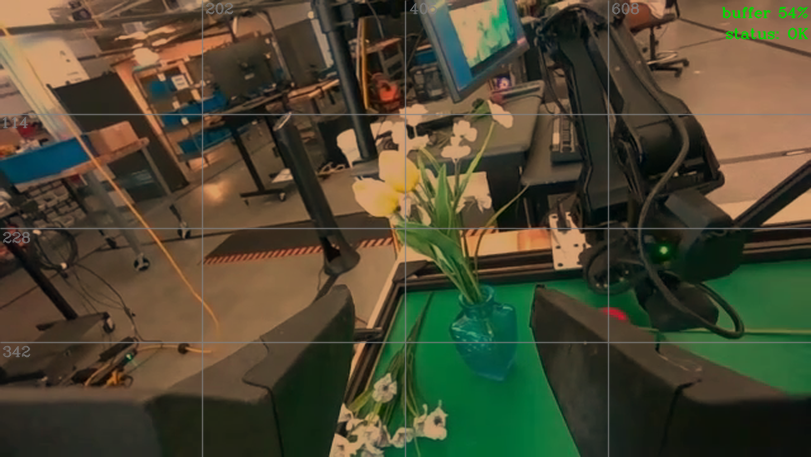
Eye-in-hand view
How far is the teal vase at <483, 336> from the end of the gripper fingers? approximately 412 mm
